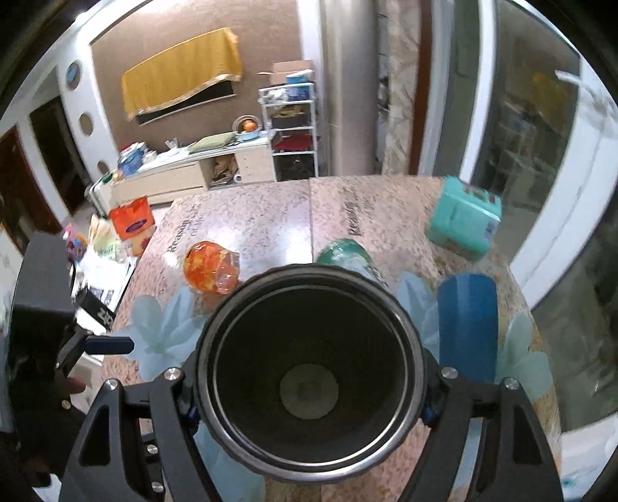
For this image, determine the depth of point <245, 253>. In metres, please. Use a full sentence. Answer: From the lens, point <245, 253> is about 0.34 metres away.
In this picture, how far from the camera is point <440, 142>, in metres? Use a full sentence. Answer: The depth of point <440, 142> is 1.17 metres.
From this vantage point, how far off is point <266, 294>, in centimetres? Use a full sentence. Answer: From the viewpoint of this photo, point <266, 294> is 9 centimetres away.
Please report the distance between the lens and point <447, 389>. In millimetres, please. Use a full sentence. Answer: The z-distance from the camera to point <447, 389> is 65 millimetres.
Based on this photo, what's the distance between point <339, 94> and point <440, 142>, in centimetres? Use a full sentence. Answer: As the crow flies, point <339, 94> to point <440, 142> is 67 centimetres.
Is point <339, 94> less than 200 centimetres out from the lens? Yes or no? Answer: yes
